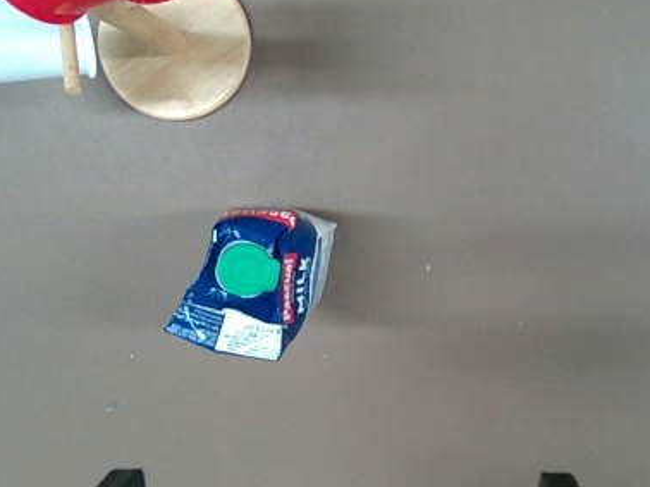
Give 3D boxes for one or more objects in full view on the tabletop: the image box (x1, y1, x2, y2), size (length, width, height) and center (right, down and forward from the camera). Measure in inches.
- blue snack package: [165, 208, 335, 361], [3.5, 2.8, 7.9], [-1.3, 0.5, 19.1] in

